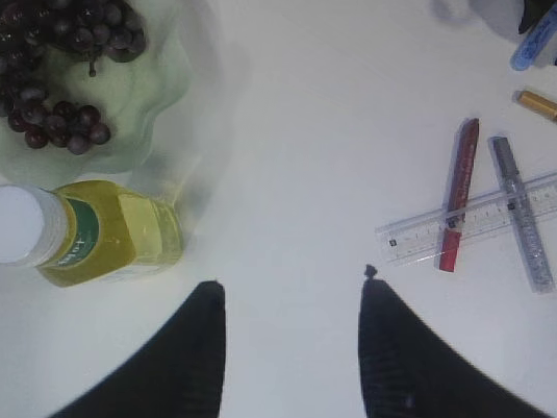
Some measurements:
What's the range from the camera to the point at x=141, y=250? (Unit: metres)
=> About 0.339 m.
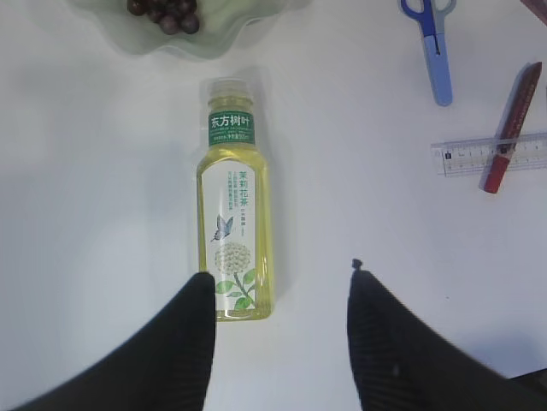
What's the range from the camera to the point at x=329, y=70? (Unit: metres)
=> About 0.413 m.
